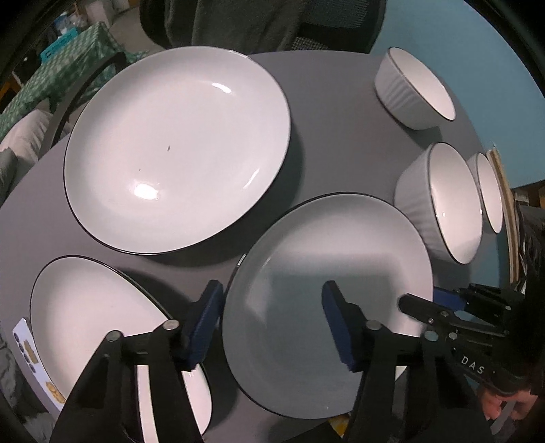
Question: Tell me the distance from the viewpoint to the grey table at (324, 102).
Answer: Roughly 17.5 cm.

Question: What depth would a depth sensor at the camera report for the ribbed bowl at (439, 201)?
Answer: Estimated at 15.5 cm.

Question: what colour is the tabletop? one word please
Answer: grey

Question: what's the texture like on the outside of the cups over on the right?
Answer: they have thin ribbed lines running down the sides.

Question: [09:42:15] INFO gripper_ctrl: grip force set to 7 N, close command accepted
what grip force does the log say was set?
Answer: the grip force was set to 7 N.

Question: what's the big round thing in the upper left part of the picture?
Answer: a shallow bowl or plate

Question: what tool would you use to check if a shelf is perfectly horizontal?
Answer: a spirit level

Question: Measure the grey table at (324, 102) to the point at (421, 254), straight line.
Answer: About 16.4 cm.

